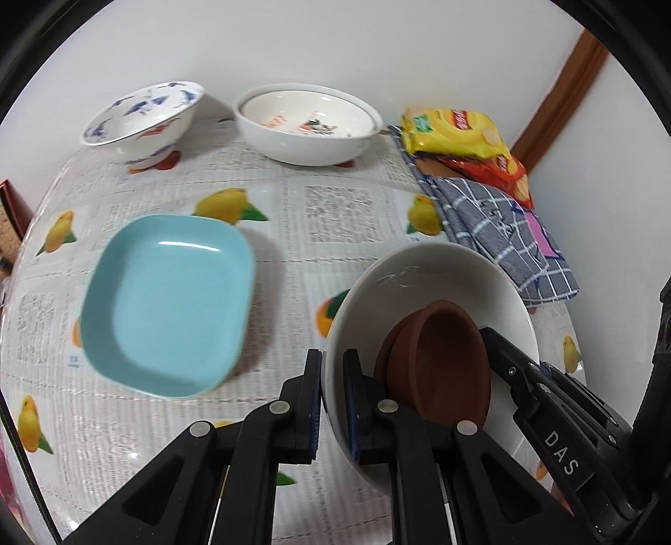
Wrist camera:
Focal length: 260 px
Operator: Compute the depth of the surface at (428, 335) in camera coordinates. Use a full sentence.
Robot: Judging by eye, the surface at (428, 335) is 12.1 cm from the camera.
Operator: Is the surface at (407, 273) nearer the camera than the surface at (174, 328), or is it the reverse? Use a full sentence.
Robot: Measured from the camera, the closer of the surface at (407, 273) and the surface at (174, 328) is the surface at (407, 273).
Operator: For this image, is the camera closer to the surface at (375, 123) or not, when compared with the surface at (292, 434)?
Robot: No
